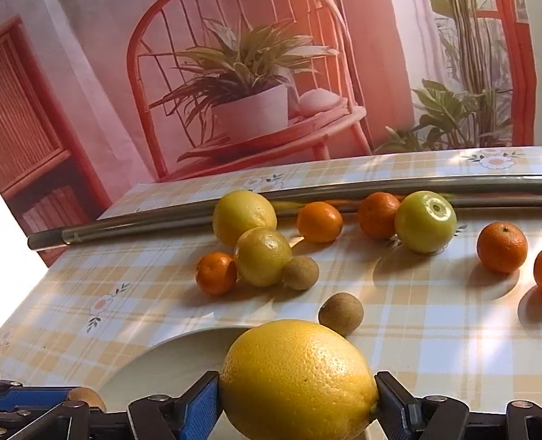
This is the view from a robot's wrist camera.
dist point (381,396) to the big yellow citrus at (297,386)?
2.8 centimetres

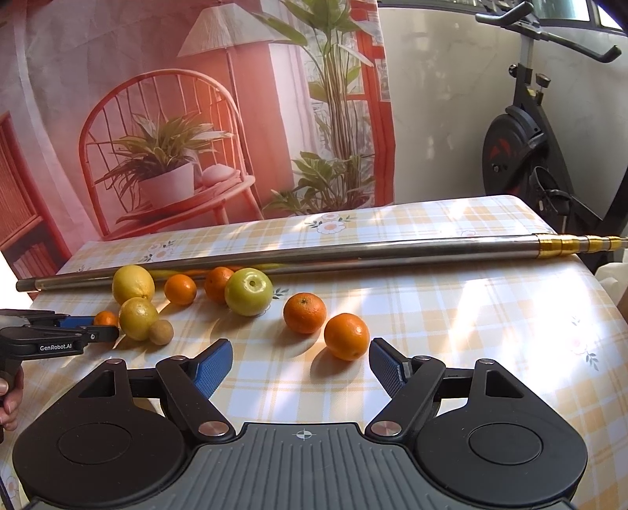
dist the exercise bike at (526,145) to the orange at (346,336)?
96.9 centimetres

